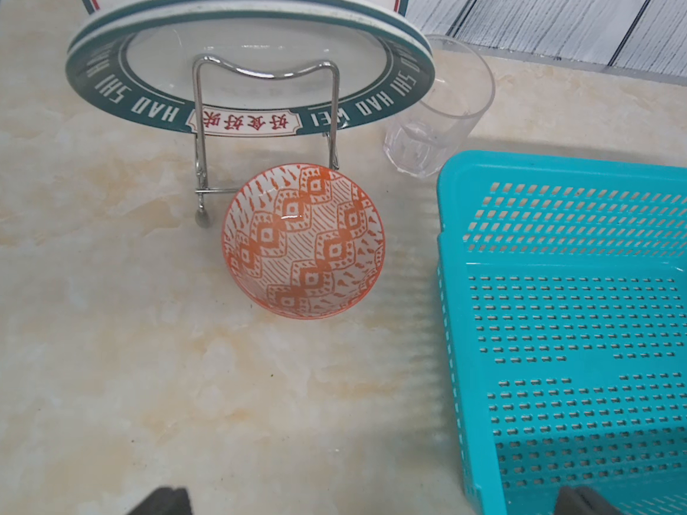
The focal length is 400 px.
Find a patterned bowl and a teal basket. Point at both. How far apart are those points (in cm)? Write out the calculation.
Patterned bowl: pixel (302, 231), depth: about 33.1 cm
Teal basket: pixel (676, 366), depth: about 37.3 cm
Difference in the image plane: about 36.3 cm
Depth difference = 37.3 - 33.1 = 4.2 cm
Total distance = sqrt(difference in the image plane^2 + depth difference^2) = sqrt(36.3^2 + 4.2^2) = 36.5 cm
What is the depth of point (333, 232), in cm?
33.2
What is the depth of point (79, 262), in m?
0.30
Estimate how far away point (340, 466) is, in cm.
28.8
